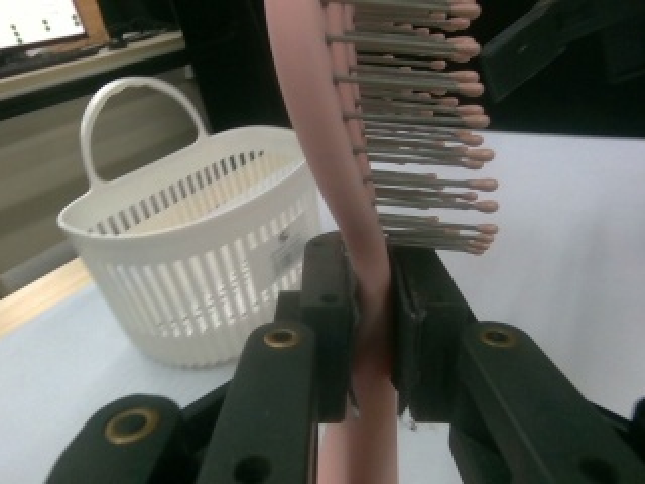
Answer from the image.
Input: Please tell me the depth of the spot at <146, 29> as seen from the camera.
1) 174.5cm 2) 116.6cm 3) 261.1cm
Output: 1) 174.5cm
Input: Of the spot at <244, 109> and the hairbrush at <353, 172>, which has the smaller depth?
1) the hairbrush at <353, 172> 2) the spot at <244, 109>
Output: 1) the hairbrush at <353, 172>
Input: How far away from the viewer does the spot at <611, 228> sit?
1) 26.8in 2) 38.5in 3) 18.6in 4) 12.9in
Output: 4) 12.9in
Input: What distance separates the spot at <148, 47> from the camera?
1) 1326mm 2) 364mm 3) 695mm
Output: 1) 1326mm
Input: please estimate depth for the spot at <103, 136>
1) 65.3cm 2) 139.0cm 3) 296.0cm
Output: 2) 139.0cm
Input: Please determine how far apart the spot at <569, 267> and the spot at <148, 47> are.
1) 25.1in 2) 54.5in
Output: 2) 54.5in
